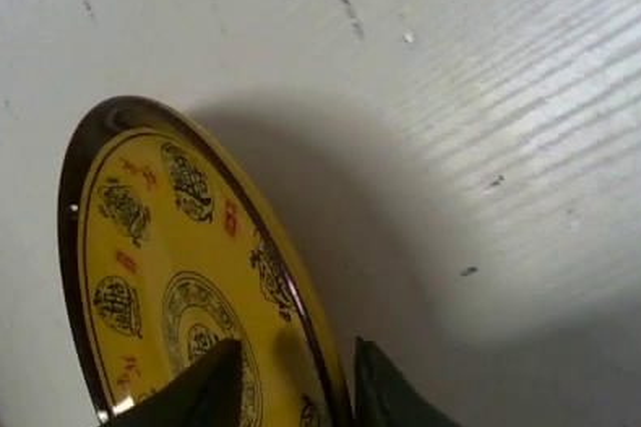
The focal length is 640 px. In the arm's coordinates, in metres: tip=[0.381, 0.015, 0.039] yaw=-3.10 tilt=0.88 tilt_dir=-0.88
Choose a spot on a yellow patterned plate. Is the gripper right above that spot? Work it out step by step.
Yellow patterned plate: at (179, 260)
Where the gripper would land: (309, 351)
Gap right in the image ≈ -0.054 m
Gap up in the image ≈ 0.015 m
Image right, in the arm's axes = (cos(yaw), sin(yaw)) = (cos(-3.10), sin(-3.10)) = (-0.999, -0.042)
Image up, in the arm's axes = (-sin(yaw), cos(yaw)) = (0.042, -0.999)
Move = gap right * image right + gap up * image up = -0.054 * (-0.999, -0.042) + 0.015 * (0.042, -0.999) = (0.055, -0.013) m
Goal = tip + move = (0.381, 0.015) + (0.055, -0.013) = (0.436, 0.002) m
Length of the move = sqrt(0.055^2 + (-0.013)^2) = 0.057 m
Lined up (within 0.02 m)? 0.057 >= 0.02, so no
